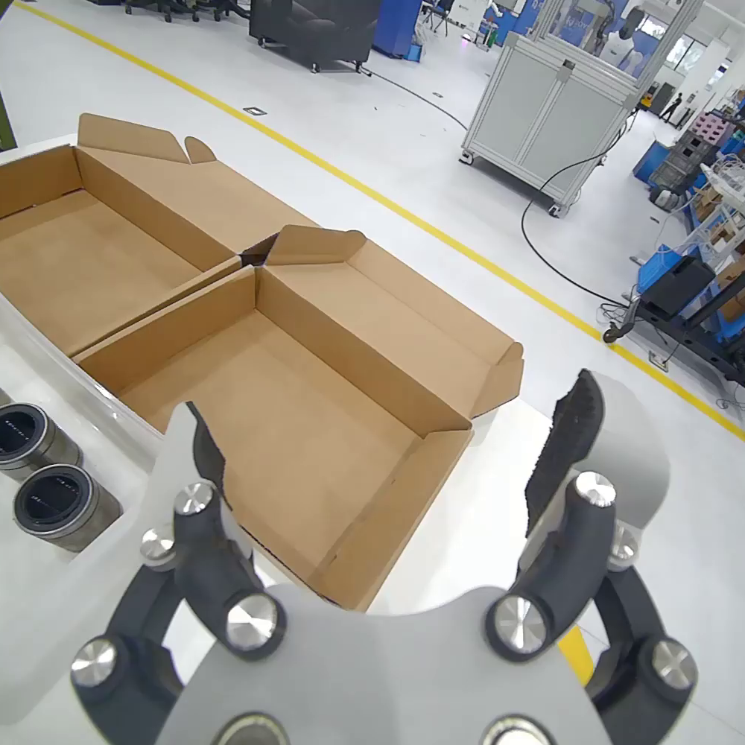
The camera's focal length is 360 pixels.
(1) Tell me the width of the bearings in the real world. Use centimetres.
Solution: 6.5
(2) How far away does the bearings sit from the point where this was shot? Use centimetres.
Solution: 25.7
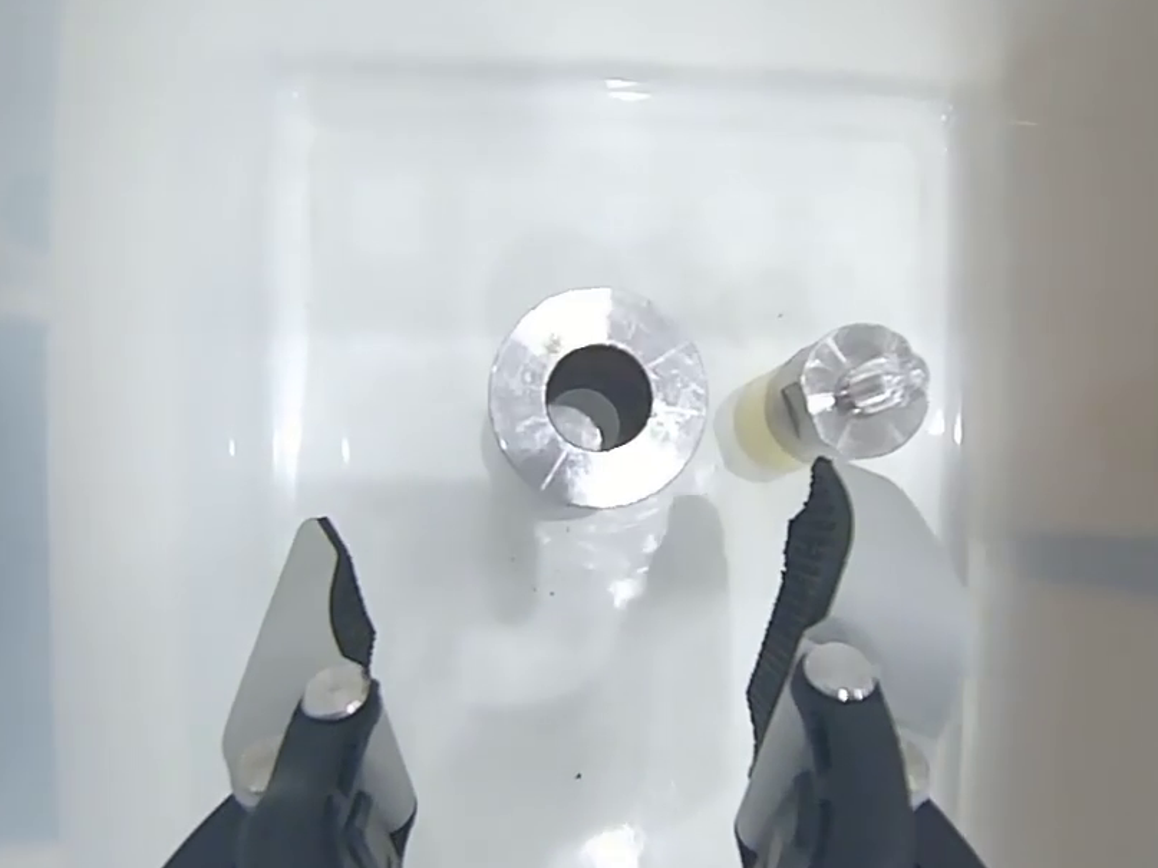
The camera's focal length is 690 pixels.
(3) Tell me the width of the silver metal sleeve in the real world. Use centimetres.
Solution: 3.8
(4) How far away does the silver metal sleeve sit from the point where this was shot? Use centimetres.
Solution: 11.8
